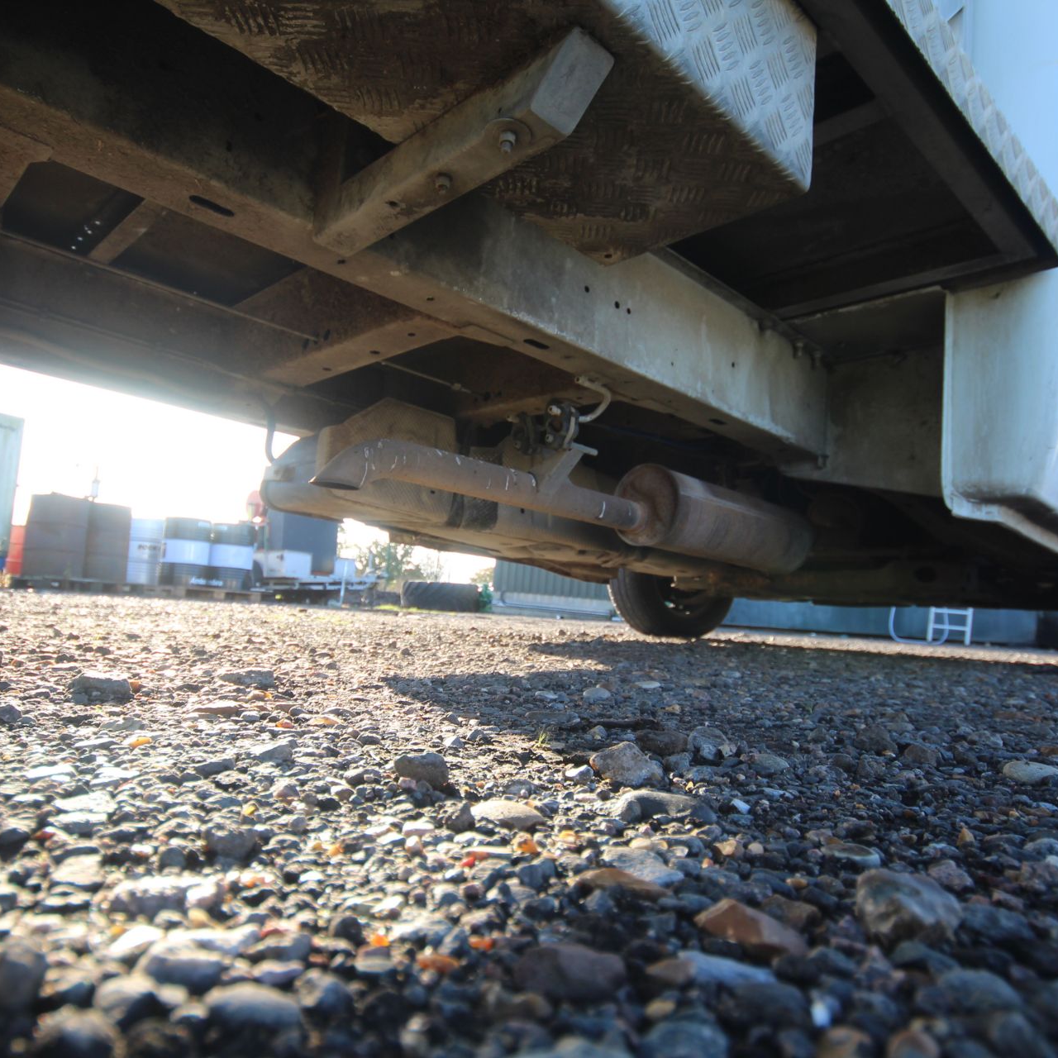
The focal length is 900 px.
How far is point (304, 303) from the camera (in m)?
1.529
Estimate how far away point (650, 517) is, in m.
1.782
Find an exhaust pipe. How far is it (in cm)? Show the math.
Pixel: (626, 509)
Endpoints: (336, 457), (812, 538)
Apparent span = √((812 − 336)² + (538 − 457)²) = 483 px
Real span ≈ 94.8 cm
Depth = focal length × real span ÷ apparent span = 900 × 94.8 ÷ 483 = 176.6 cm
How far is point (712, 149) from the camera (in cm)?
116.0
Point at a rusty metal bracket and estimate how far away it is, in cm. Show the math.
Pixel: (466, 146)
Endpoints: (321, 241), (609, 54)
Apparent span = √((609 − 321)² + (241 − 54)²) = 343 px
Real span ≈ 42.1 cm
Depth = focal length × real span ÷ apparent span = 900 × 42.1 ÷ 343 = 110.5 cm
